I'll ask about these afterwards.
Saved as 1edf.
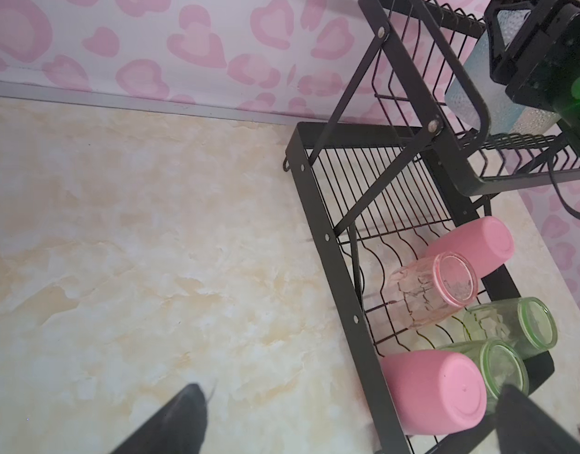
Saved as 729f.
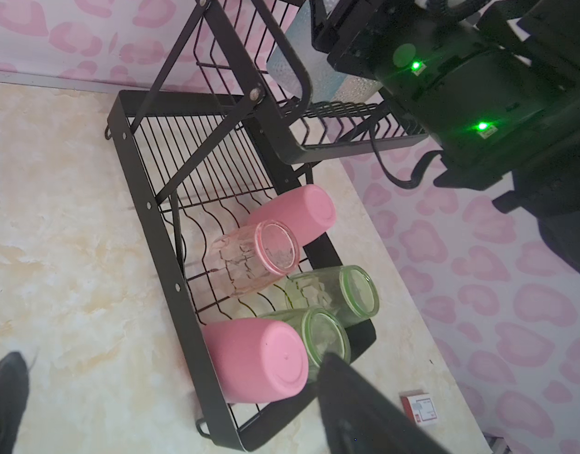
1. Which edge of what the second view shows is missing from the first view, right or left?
Right
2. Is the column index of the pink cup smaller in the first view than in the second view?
No
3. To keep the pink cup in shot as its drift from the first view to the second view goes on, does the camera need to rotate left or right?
Left
